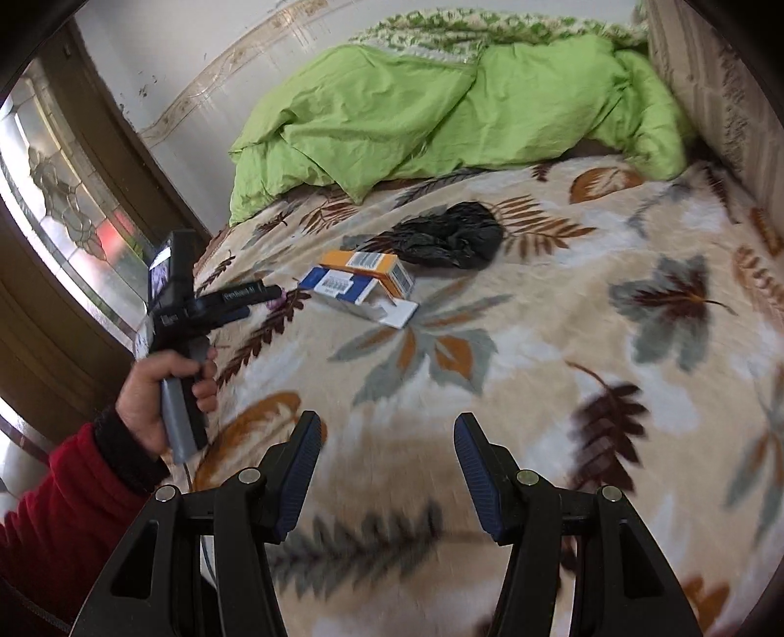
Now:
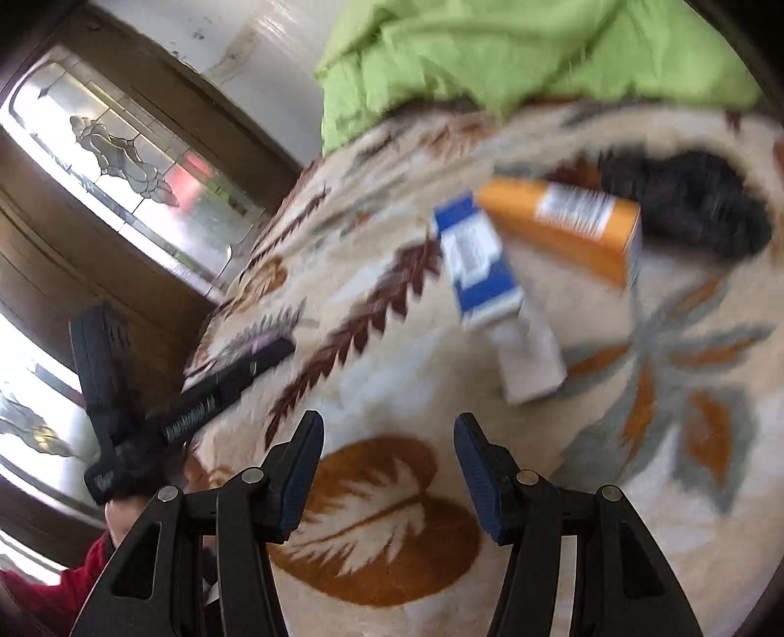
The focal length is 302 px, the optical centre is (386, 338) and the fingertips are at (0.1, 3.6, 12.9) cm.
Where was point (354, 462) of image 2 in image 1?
[255, 412]
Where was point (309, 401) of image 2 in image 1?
[226, 389]
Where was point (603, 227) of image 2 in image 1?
[376, 268]
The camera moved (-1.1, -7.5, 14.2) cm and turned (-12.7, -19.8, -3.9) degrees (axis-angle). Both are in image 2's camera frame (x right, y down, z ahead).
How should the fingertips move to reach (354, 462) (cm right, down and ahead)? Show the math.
Match in image 1: (255, 412)
Lens distortion: small
Corrected for the turn = (255, 412) rotated by (12.7, 19.8, 3.9) degrees = (367, 335)
Parallax in y = 335 - 462 = -127 px
Pixels from centre = 335 - 338 = -3 px
Depth = (focal length * move down - pixels from centre * move ahead) / parallax = (302 * (-7.5) - (-3) * 14.2) / (-127) = (-2265 - (-42.6)) / (-127) = -2222.4 / (-127) = 17.5 cm
Right of the camera ~ -2.0 cm
Down from the camera ~ 7.7 cm
Offset = (right, down, depth) - fingertips = (-2.0, 7.7, 17.5) - (0.1, 3.6, 12.9) = (-2.1, 4.1, 4.6) cm
Between the fingers? no
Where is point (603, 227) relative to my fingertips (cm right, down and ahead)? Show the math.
Match in image 1: (376, 268)
Lens distortion: too large to triangulate
Estimated depth ~ 11.0 cm
Right of the camera ~ 10.4 cm
Down from the camera ~ -5.4 cm
Offset = (right, down, depth) - fingertips = (10.4, -5.4, 11.0) - (0.1, 3.6, 12.9) = (10.3, -9.0, -1.9) cm
Between the fingers? no
